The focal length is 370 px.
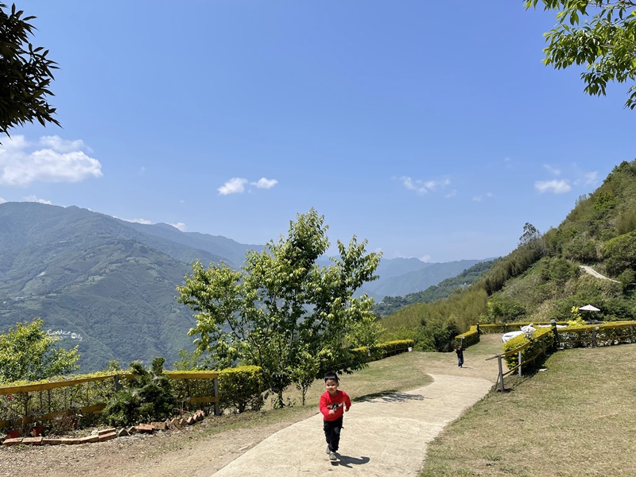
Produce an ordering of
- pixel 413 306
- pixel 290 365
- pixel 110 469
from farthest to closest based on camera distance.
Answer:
pixel 413 306 > pixel 290 365 > pixel 110 469

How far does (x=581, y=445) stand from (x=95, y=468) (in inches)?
333

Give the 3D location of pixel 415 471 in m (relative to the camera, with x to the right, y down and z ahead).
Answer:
(1.47, 3.52, 5.62)

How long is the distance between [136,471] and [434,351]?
31.2 m

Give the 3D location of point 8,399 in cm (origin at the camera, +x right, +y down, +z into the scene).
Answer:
(-650, 338, 783)

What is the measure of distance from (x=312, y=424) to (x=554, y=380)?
32.6 ft

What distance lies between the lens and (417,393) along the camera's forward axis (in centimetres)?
1373

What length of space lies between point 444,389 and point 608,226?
56.1 metres

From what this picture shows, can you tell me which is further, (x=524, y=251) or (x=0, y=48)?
(x=524, y=251)

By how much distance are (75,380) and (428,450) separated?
7.82 metres

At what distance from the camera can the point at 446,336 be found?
1457 inches

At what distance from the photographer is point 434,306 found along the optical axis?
59.0m

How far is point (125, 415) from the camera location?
333 inches

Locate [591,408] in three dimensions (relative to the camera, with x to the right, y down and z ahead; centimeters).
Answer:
(696, 433, 952)

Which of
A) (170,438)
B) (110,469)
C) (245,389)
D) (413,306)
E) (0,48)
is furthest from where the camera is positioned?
(413,306)

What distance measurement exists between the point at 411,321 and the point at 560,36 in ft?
176

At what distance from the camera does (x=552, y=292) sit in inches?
1932

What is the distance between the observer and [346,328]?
45.9 feet

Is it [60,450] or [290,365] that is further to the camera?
[290,365]

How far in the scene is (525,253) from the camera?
7362 centimetres

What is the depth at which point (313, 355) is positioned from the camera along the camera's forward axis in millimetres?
13281

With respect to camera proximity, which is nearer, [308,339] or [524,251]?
[308,339]

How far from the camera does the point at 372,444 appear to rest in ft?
22.5
